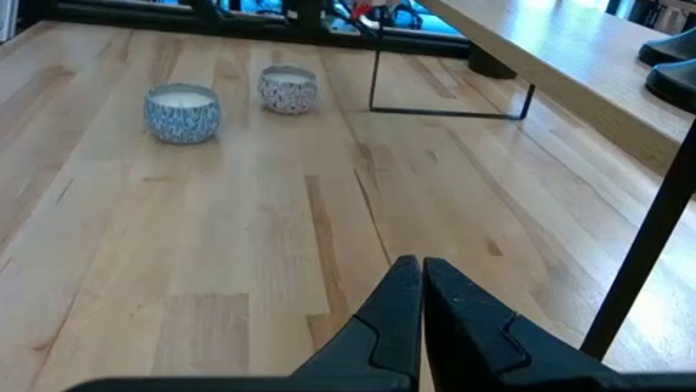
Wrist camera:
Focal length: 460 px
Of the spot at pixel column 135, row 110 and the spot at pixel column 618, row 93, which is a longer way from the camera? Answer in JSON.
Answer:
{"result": "spot at pixel column 135, row 110"}
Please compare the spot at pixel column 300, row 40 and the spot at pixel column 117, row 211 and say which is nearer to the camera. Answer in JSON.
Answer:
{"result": "spot at pixel column 117, row 211"}
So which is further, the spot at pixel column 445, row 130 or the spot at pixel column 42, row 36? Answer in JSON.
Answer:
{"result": "spot at pixel column 42, row 36"}
